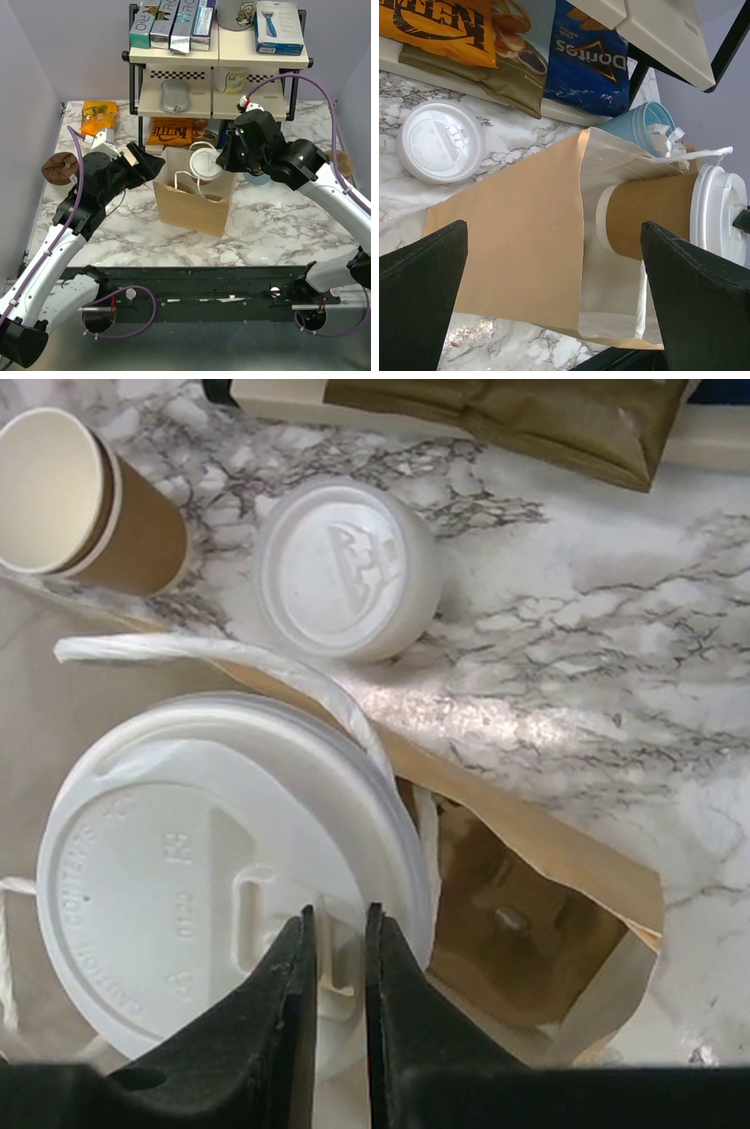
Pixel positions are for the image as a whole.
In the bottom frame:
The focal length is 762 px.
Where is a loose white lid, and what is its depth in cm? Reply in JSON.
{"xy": [343, 569], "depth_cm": 40.8}
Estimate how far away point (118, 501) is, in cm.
40.7
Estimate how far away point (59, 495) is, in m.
0.405
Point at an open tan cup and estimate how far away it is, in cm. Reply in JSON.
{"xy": [70, 497], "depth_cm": 40.2}
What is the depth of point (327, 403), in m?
0.427
